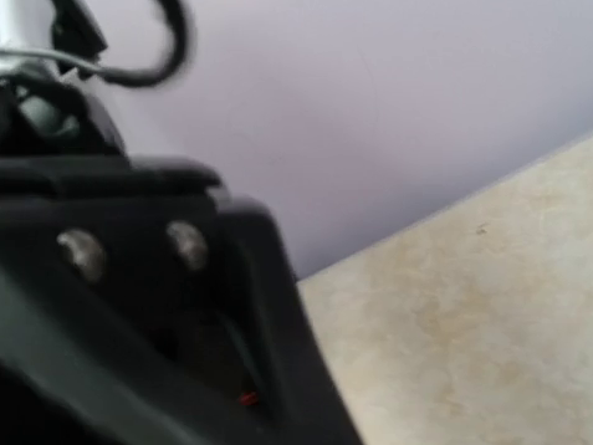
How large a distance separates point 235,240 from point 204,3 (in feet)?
2.105

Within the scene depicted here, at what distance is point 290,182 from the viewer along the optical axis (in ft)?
2.603

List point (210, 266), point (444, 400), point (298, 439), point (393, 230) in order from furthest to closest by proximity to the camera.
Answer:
point (393, 230)
point (444, 400)
point (210, 266)
point (298, 439)

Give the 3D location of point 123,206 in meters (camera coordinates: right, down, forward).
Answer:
(-0.034, -0.003, 0.124)

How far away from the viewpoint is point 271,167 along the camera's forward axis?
0.786 metres

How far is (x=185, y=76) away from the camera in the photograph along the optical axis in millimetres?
737

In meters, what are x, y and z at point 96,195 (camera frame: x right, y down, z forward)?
(-0.042, -0.006, 0.129)

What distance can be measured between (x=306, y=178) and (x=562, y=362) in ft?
1.388

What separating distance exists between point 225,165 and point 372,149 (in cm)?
18.3

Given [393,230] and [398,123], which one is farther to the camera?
[393,230]

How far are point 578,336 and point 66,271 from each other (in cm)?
45.2

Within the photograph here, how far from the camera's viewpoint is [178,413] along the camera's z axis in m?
0.083

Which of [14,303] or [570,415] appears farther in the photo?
[570,415]

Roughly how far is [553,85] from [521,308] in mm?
369

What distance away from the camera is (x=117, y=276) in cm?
11.1

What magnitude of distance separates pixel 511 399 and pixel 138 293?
0.398 m

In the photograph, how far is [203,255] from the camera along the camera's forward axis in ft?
0.404

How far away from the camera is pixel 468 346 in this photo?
1.716 ft

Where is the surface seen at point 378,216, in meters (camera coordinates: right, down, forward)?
(0.106, -0.007, 0.817)

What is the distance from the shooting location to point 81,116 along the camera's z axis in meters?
0.254

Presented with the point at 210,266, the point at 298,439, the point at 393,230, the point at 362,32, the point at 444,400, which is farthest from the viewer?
the point at 393,230

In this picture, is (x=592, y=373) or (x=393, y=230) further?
(x=393, y=230)

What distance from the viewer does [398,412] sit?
0.496 m
